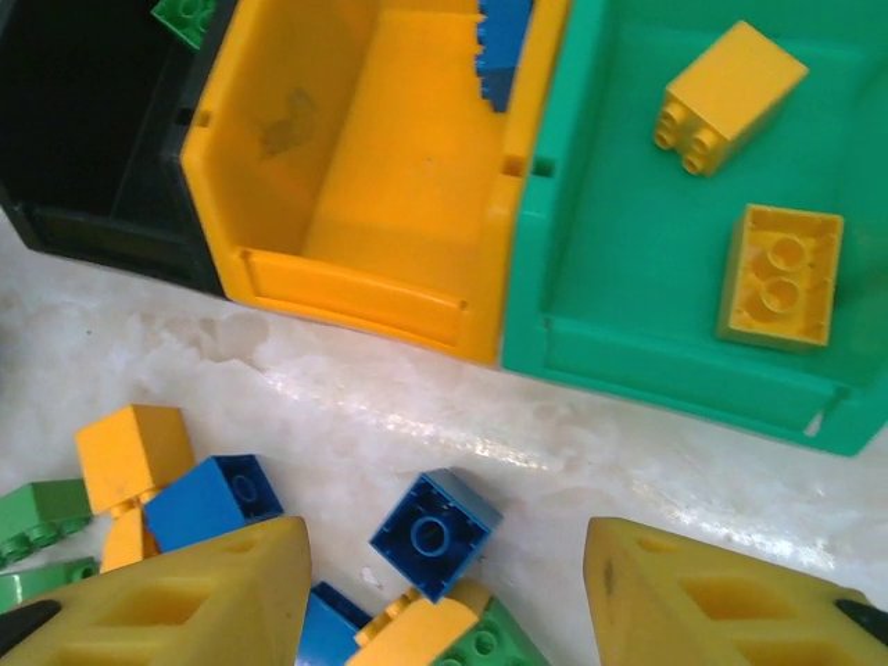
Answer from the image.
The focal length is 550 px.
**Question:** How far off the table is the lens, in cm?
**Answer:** 23.4 centimetres

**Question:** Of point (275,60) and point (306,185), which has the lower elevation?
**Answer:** point (306,185)

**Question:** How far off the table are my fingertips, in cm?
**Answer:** 13.8 centimetres

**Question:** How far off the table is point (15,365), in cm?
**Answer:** 0.0 centimetres

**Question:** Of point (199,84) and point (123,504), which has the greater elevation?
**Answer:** point (199,84)

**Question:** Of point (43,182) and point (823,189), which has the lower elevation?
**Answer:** point (823,189)

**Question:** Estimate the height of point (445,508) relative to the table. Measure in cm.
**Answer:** 3.6 centimetres

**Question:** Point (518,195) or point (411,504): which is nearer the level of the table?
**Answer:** point (411,504)

